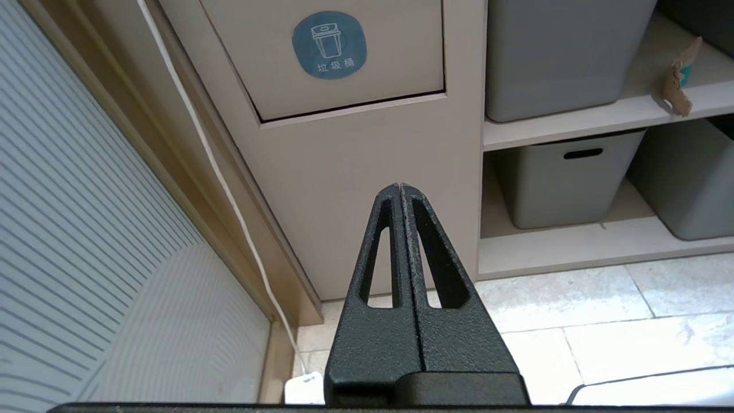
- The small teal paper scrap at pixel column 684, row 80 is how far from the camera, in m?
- From the lens, the small teal paper scrap at pixel column 684, row 80 is about 0.663 meters away.
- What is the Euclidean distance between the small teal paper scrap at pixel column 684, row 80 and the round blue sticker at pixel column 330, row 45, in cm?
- The vector from the small teal paper scrap at pixel column 684, row 80 to the round blue sticker at pixel column 330, row 45 has a length of 63.9 centimeters.
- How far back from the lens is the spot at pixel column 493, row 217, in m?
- Relative to the camera, the spot at pixel column 493, row 217 sits at a depth of 1.049 meters.
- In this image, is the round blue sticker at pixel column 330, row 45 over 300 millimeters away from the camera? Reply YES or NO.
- YES
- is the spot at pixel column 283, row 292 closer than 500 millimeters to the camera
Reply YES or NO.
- NO
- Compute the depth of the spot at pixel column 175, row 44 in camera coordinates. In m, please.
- In camera coordinates, the spot at pixel column 175, row 44 has a depth of 0.515 meters.
